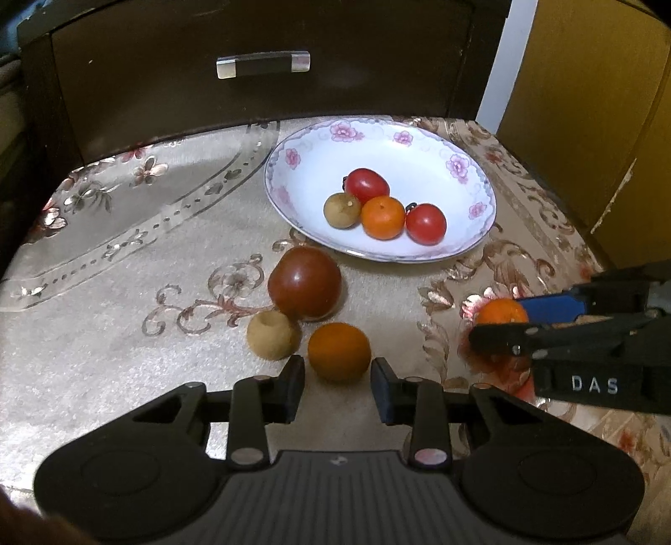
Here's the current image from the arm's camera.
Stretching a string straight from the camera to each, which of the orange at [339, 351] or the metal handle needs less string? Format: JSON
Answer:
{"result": "the orange"}
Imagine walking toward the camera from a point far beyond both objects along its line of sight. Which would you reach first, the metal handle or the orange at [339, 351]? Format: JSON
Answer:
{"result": "the metal handle"}
